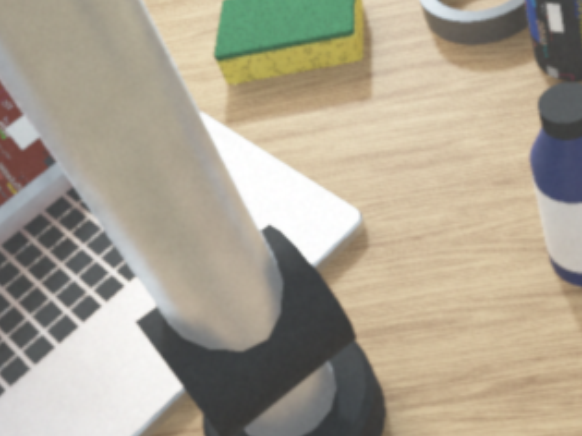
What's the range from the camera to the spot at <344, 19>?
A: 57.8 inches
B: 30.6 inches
B: 30.6 inches
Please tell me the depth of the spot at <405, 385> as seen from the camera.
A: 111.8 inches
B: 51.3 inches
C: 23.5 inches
C: 23.5 inches
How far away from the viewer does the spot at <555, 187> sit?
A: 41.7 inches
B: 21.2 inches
B: 21.2 inches
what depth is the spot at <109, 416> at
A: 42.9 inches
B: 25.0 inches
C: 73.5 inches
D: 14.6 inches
B: 25.0 inches
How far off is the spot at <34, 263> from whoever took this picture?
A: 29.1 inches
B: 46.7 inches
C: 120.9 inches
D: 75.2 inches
A: 29.1 inches
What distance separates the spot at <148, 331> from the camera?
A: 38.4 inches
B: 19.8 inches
B: 19.8 inches
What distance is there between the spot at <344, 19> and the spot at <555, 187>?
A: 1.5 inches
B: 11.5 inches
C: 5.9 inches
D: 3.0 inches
B: 11.5 inches
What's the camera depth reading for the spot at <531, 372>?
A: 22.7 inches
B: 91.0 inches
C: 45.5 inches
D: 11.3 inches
A: 22.7 inches
